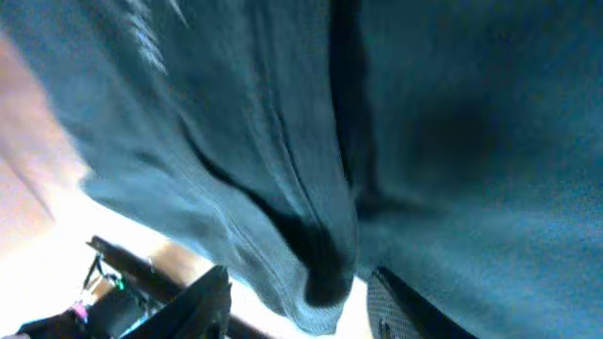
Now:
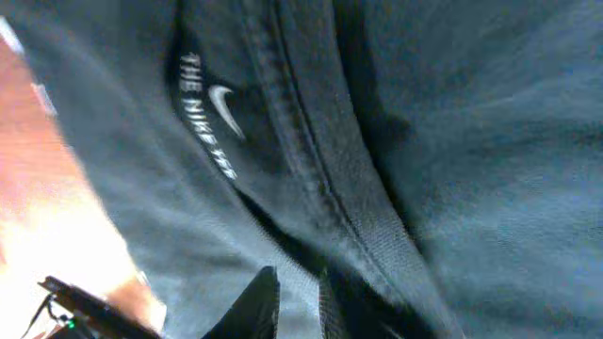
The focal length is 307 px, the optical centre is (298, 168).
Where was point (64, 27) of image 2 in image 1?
out of view
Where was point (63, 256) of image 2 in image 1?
[107, 220]
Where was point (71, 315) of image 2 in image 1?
[119, 276]
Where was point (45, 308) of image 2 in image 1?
[96, 266]
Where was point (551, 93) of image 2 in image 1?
out of view
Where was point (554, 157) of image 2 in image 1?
out of view
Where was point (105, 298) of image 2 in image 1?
[151, 261]
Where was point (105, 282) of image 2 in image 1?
[151, 248]
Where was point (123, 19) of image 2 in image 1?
out of view
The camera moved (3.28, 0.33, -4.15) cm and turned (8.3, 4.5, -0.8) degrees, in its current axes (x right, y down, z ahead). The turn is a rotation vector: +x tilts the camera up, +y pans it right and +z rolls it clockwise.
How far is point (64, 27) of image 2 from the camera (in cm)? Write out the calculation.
Match in image 1: out of view, so can't triangulate
Depth by eye ~ 12.0 cm
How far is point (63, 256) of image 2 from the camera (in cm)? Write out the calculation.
Match in image 1: (107, 220)
Lens distortion: small
Corrected for the turn = (107, 220) rotated by (-8.3, -4.5, 0.8) degrees = (63, 268)
Parallax in y = 268 - 256 = 12 px
Pixels from centre = 268 - 168 = 100 px
Depth = (focal length * move down - pixels from centre * move ahead) / parallax = (307 * 0.33 - 100 * (-4.15)) / 12 = (101.31 - (-415)) / 12 = 516.31 / 12 = 43.0 cm
